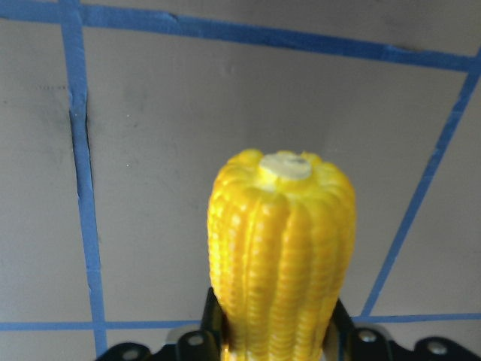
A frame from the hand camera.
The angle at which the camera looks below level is 59 deg.
